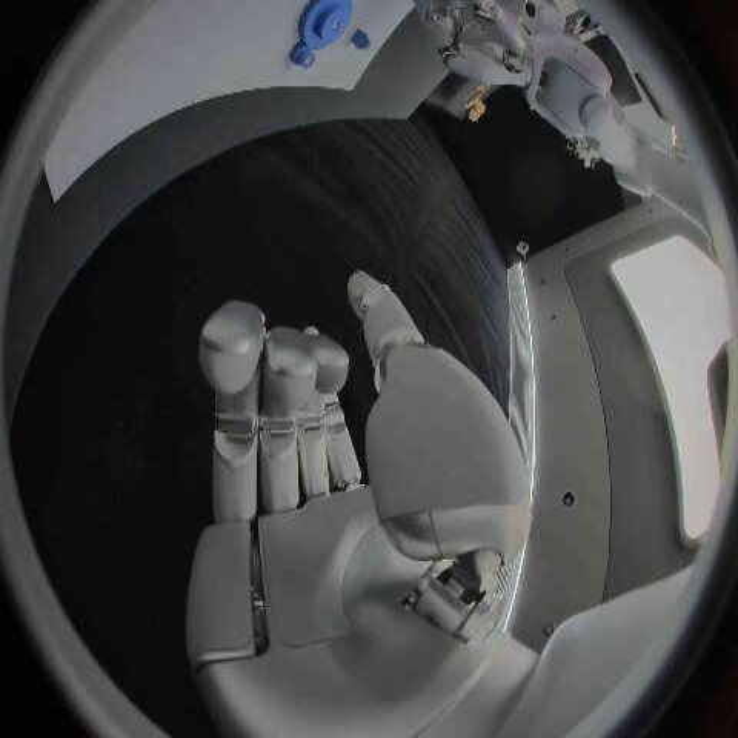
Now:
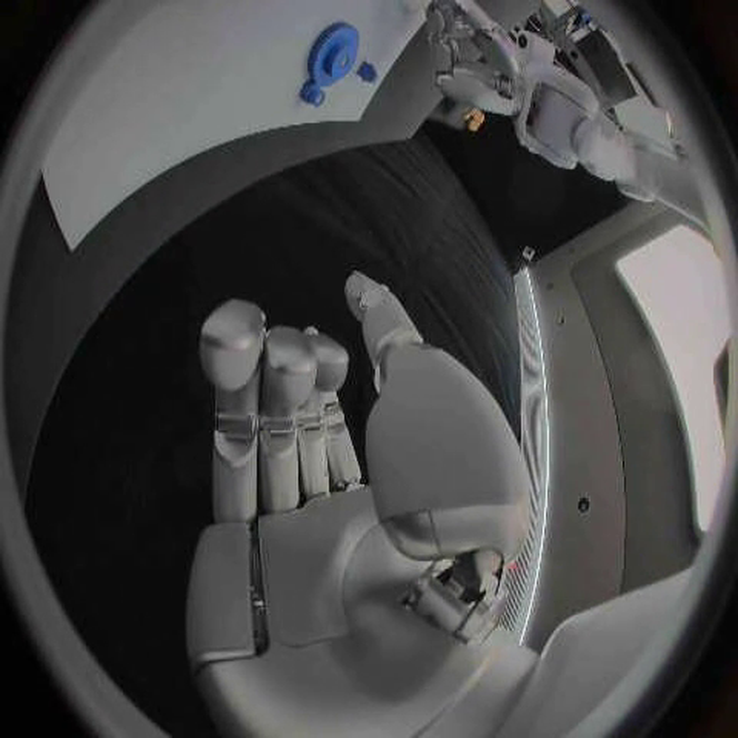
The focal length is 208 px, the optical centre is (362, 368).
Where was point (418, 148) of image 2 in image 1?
[415, 131]
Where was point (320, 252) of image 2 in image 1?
[311, 231]
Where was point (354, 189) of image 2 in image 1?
[348, 170]
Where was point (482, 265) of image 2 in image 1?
[476, 256]
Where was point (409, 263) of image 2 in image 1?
[402, 248]
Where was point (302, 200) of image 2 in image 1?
[294, 177]
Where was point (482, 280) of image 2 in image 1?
[475, 271]
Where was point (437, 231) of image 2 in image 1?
[432, 218]
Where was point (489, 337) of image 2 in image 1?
[480, 328]
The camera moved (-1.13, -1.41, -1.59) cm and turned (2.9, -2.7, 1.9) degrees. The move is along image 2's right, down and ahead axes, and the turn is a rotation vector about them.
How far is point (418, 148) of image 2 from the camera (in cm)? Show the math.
Match in image 1: (415, 131)
Lens distortion: too large to triangulate
Depth ≈ 146.9 cm
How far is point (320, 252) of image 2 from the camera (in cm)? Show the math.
Match in image 1: (311, 231)
Lens distortion: too large to triangulate
Depth ≈ 76.8 cm
